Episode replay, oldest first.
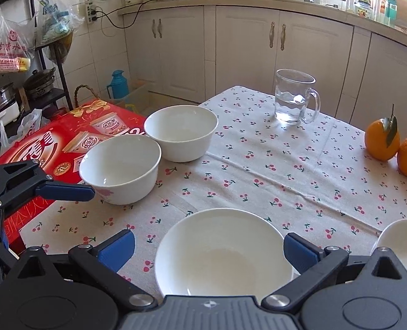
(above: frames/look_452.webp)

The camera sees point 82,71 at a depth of 145.4cm.
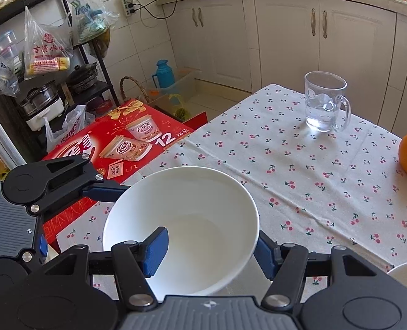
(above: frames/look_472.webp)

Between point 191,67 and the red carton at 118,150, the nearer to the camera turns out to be the red carton at 118,150.
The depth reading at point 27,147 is 106.9cm.
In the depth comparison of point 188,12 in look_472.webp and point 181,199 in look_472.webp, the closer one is point 181,199 in look_472.webp.
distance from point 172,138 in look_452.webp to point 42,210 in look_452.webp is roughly 25.4cm
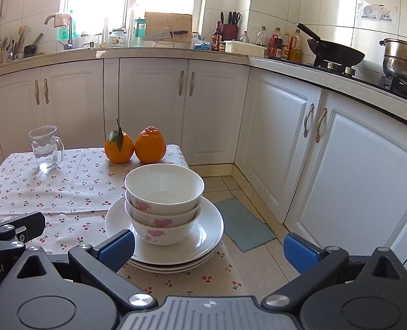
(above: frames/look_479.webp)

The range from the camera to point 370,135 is 59.4cm.
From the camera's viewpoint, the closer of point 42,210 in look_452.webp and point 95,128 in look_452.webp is point 42,210 in look_452.webp.
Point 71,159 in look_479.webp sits 56.1cm from the camera.
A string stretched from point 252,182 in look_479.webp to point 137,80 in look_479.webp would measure 88.8cm.
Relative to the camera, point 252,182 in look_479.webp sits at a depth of 138.8cm.
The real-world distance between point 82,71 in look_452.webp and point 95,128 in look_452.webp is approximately 129.5cm.
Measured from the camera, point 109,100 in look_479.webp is 118.0cm away.
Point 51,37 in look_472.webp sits 84.1cm from the camera.
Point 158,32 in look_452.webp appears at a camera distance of 141.1cm.
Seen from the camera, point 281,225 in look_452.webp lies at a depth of 26.0cm.
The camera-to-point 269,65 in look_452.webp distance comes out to 113.7cm.
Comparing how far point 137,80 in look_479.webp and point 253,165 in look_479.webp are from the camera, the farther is point 253,165 in look_479.webp.
